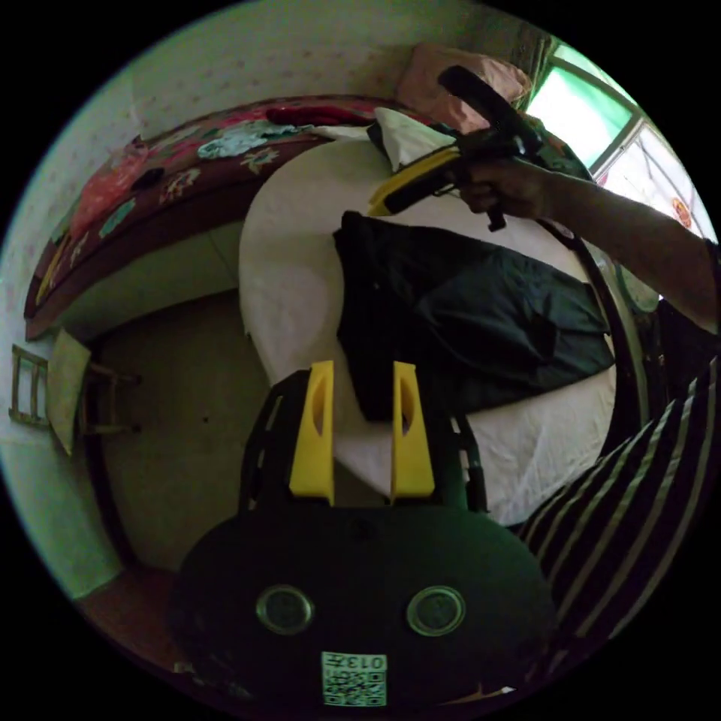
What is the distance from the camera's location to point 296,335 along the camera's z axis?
0.756ft

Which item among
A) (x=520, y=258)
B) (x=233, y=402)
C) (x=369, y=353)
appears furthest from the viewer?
(x=233, y=402)

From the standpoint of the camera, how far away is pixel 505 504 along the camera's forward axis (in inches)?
8.68

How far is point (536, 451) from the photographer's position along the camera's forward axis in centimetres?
25.0

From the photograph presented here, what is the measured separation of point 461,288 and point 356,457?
27.3 cm

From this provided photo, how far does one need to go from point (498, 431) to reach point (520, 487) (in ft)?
0.343

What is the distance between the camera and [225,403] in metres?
0.949

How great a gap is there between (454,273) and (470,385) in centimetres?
17.4

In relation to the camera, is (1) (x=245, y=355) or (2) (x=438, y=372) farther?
(1) (x=245, y=355)

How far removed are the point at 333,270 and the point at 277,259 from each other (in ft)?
0.267

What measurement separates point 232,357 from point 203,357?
189 millimetres

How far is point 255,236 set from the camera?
25.8cm

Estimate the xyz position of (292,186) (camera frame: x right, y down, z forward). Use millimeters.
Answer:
(-140, -345, 302)

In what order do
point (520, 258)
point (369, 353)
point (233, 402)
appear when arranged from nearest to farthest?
point (369, 353) < point (520, 258) < point (233, 402)

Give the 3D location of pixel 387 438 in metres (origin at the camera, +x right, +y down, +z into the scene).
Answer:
(0.025, 0.079, 0.219)

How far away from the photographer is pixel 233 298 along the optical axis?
1.065m

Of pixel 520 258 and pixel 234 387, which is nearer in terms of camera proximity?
pixel 520 258

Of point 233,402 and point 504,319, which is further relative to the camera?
point 233,402

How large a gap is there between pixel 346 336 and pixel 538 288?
43.8cm

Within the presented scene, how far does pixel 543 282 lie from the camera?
35.8cm

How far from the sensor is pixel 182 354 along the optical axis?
0.949 meters

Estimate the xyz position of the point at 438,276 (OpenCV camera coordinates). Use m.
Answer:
(0.109, -0.132, 0.281)

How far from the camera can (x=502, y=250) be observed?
321 millimetres
